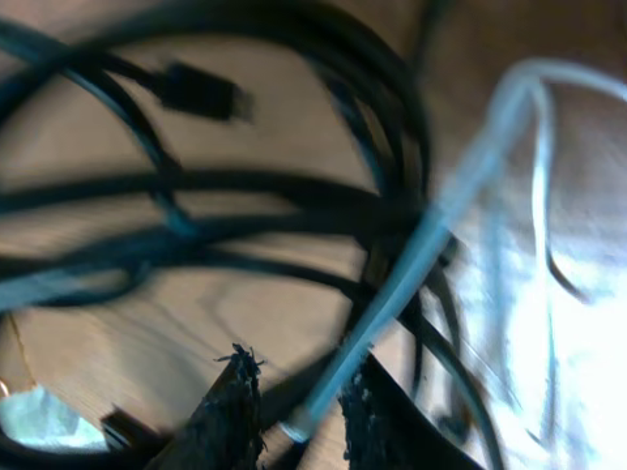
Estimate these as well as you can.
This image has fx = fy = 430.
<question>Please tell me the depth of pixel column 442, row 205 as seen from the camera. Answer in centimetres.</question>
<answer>Roughly 18.4 centimetres.</answer>
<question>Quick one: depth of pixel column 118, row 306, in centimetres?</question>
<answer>Close to 41.3 centimetres.</answer>
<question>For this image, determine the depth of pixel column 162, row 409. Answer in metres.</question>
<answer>Somewhere near 0.406 metres.</answer>
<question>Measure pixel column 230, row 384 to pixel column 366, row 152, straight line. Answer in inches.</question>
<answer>Around 5.6 inches.</answer>
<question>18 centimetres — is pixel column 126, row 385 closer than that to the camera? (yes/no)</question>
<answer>No.</answer>
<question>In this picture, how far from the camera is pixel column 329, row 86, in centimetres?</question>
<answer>Its depth is about 20.3 centimetres.</answer>
